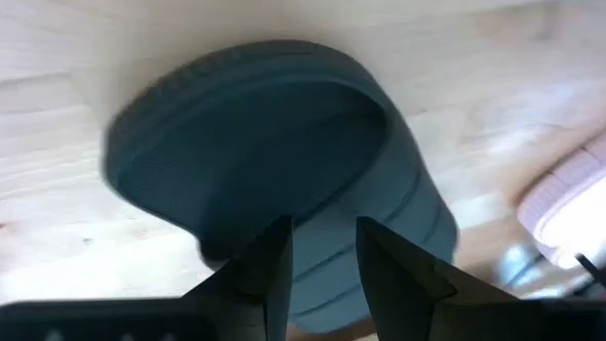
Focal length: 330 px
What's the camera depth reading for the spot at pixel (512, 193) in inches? 10.4 inches
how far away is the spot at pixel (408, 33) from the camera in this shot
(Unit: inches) 5.1 inches
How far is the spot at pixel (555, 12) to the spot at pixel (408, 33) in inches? 2.8 inches
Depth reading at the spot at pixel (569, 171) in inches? 9.2 inches
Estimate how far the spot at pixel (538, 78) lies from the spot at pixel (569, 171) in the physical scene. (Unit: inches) 4.0 inches
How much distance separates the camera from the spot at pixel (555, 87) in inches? 7.2 inches
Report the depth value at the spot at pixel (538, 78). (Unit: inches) 6.8 inches
